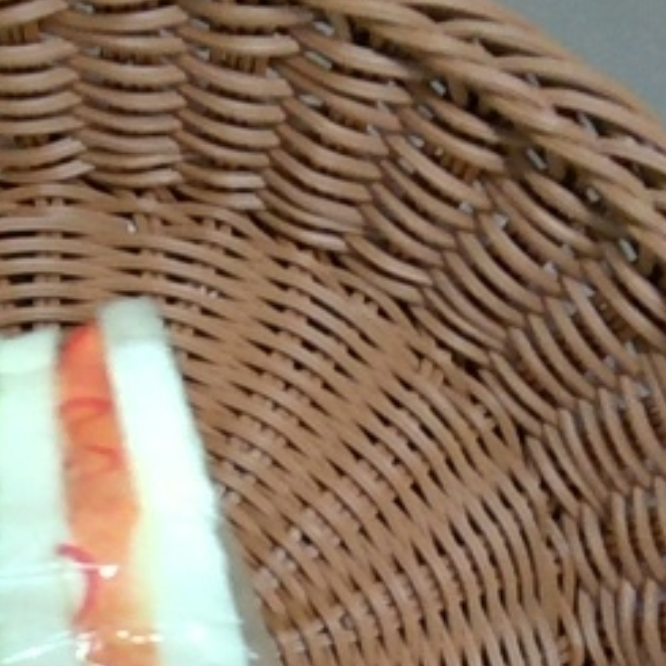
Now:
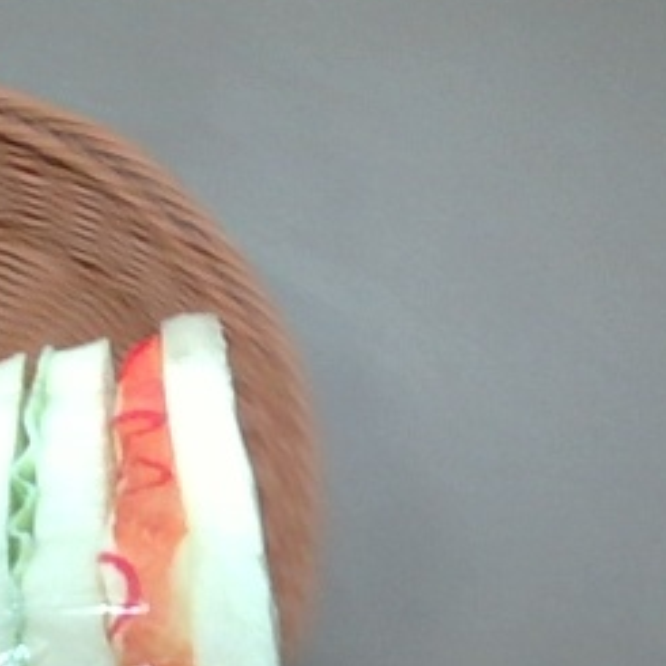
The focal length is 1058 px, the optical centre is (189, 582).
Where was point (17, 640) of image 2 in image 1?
moved
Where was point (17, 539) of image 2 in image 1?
moved
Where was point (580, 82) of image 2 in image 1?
out of view
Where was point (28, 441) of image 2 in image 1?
moved
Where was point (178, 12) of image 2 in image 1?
out of view
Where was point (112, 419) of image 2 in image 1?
moved
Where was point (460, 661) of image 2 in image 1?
out of view
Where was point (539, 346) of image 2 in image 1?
out of view
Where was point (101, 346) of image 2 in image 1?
moved
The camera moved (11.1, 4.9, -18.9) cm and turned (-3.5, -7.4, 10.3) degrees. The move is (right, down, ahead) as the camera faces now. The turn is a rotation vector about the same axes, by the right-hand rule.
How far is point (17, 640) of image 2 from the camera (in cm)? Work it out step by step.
Match in image 1: it moved, so can't triangulate
Estimated depth ≈ 15.7 cm
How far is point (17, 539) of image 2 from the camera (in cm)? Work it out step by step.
Match in image 1: it moved, so can't triangulate
Estimated depth ≈ 16.5 cm
